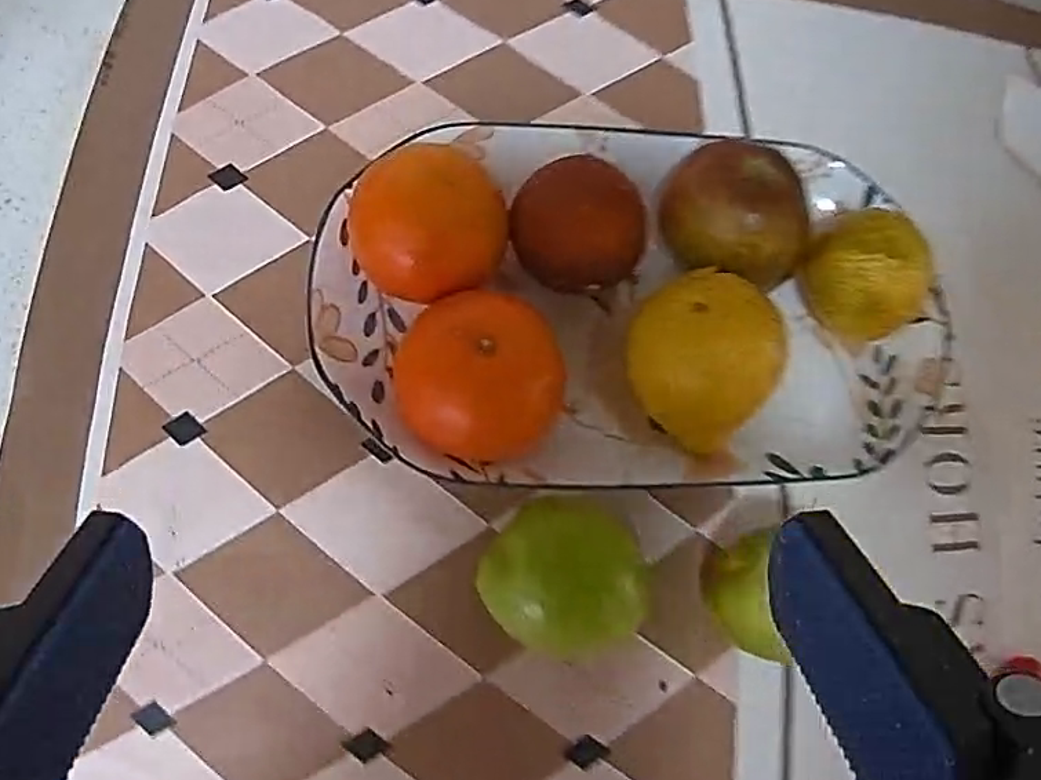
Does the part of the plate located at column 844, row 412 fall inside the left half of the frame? No.
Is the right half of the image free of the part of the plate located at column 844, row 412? No.
